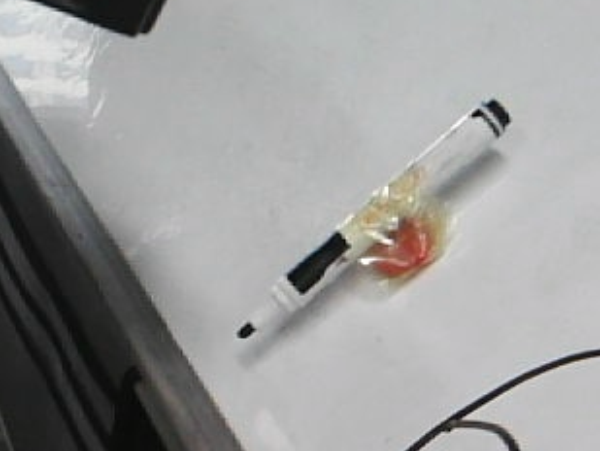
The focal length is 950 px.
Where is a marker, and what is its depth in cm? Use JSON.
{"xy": [476, 129], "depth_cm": 40.2}
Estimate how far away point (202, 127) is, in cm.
49.2
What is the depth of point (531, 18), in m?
0.43
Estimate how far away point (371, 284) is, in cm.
39.1
